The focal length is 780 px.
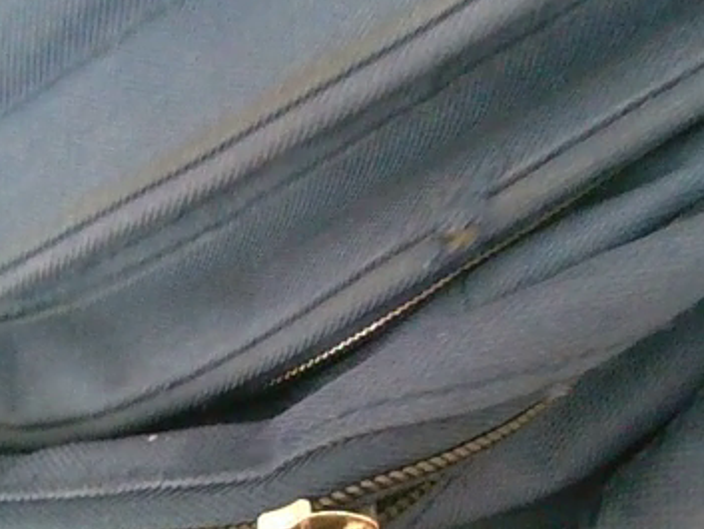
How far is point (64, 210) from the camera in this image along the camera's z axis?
0.110m

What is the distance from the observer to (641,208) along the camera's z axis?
0.094 m

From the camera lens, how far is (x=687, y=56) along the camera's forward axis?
0.091 metres

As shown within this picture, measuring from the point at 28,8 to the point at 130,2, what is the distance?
1.6 centimetres

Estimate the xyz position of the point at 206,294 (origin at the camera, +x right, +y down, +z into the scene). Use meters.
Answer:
(-0.020, 0.004, 0.108)

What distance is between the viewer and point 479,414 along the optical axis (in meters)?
0.097

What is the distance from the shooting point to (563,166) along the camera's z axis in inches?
3.71

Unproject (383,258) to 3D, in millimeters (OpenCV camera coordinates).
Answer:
(4, -1, 99)

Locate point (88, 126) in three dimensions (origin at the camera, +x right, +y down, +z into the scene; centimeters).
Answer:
(-3.7, -1.9, 10.9)

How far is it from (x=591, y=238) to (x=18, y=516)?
3.54 inches

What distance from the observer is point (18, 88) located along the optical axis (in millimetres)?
113

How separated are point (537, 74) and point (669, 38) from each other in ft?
0.048

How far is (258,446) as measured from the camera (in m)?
0.101

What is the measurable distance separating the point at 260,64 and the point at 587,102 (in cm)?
4.0

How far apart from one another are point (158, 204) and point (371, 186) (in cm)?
2.9

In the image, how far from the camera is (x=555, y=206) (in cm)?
9.6

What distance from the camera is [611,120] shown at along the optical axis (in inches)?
3.66

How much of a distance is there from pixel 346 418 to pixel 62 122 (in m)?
0.058
